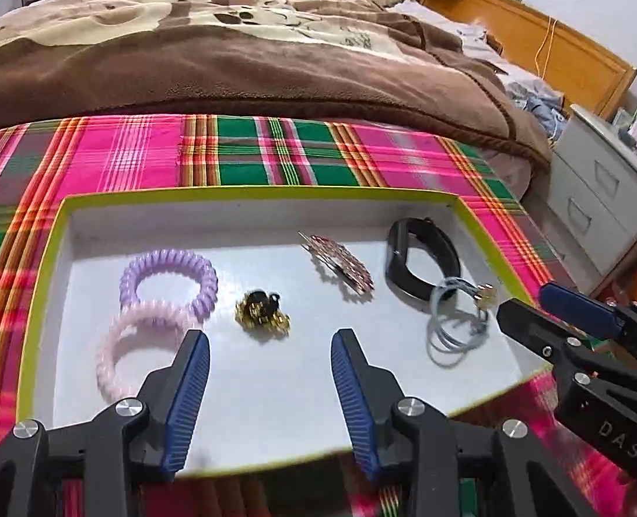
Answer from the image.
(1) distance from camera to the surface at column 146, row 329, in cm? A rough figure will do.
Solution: 16 cm
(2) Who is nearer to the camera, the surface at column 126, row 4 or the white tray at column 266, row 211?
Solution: The white tray at column 266, row 211
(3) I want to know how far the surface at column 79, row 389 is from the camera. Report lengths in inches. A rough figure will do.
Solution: 5 in
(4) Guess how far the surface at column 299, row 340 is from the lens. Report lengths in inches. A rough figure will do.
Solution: 7 in
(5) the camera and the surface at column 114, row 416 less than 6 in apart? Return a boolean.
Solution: True
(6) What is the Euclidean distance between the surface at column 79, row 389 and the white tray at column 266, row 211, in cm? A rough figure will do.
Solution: 15 cm
